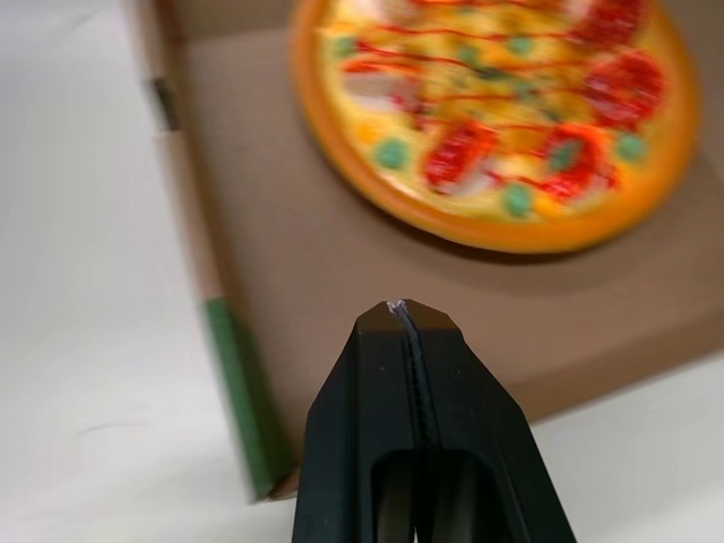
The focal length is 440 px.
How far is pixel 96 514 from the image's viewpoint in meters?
0.128

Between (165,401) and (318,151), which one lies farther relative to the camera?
(318,151)

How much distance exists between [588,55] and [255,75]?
5.55 inches

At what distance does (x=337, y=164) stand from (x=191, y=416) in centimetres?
10.0

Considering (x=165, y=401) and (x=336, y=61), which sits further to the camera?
(x=336, y=61)

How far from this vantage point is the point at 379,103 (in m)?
0.172

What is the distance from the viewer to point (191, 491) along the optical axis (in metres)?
0.132

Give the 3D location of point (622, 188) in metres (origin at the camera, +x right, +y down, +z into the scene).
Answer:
(0.100, -0.033, 0.169)

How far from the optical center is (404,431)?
61 millimetres

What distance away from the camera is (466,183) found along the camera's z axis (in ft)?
0.539

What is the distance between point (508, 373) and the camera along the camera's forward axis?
0.154 meters

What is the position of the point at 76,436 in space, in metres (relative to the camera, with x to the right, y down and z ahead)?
(-0.088, 0.050, 0.135)

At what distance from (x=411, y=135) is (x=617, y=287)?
101 millimetres

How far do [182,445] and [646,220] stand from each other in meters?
0.199

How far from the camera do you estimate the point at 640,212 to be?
168 millimetres

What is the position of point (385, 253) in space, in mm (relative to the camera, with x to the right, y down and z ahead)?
(8, -7, 163)

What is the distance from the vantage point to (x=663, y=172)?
0.566 feet

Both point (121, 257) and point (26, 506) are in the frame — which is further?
point (121, 257)

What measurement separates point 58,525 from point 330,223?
12.5 centimetres

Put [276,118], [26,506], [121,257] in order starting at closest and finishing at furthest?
[26,506] → [121,257] → [276,118]

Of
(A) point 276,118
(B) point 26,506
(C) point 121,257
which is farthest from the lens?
(A) point 276,118

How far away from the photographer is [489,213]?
0.162 m

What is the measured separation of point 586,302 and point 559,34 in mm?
113
